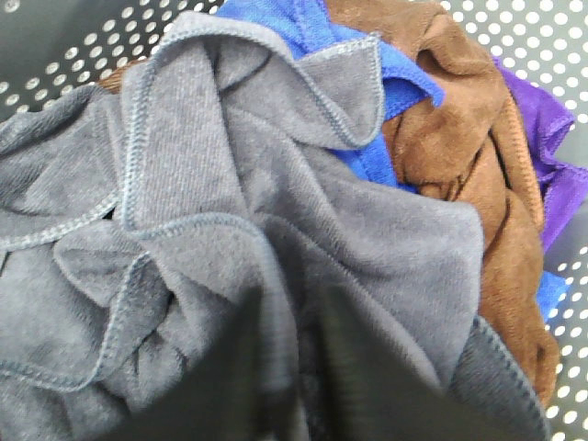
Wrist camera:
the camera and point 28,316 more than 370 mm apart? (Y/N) N
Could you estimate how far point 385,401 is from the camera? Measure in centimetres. 6.9
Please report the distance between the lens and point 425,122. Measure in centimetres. 21.8
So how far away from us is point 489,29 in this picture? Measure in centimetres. 26.4
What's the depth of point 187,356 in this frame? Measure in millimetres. 185
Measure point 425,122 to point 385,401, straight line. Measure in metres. 0.171
